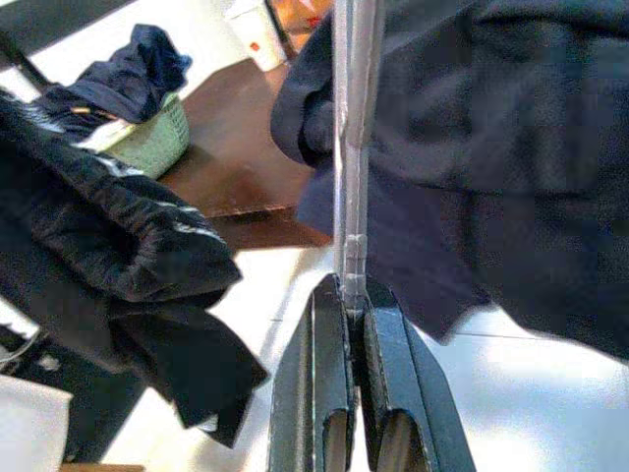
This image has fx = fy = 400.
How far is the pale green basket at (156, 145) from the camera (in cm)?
65.1
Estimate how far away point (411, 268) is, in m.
0.311
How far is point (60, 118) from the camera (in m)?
0.592
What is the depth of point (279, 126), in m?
0.351
